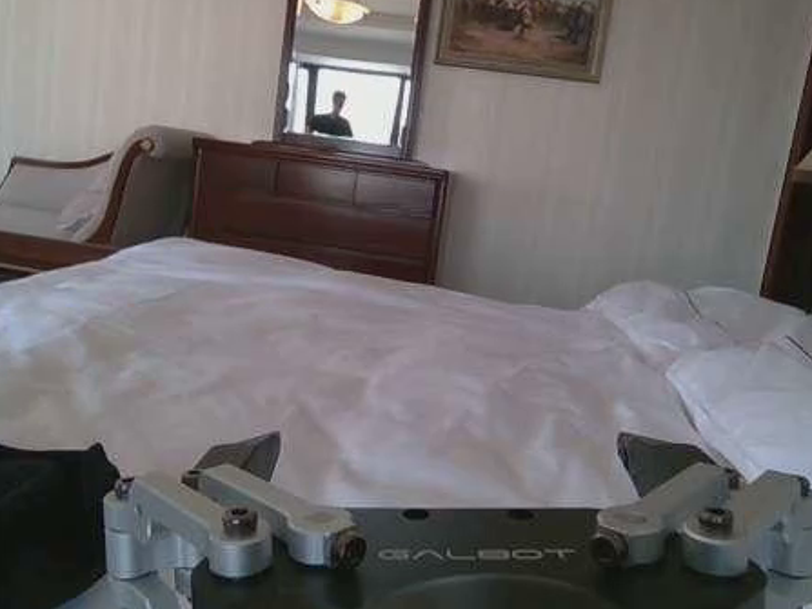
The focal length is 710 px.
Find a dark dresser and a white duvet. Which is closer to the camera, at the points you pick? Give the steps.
Dark dresser: at (338, 209), depth ≈ 315.2 cm
White duvet: at (407, 395), depth ≈ 81.6 cm
Depths: 81.6 < 315.2
Answer: white duvet
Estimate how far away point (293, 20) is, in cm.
347.9
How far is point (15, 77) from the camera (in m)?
3.73
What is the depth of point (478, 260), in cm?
359.5
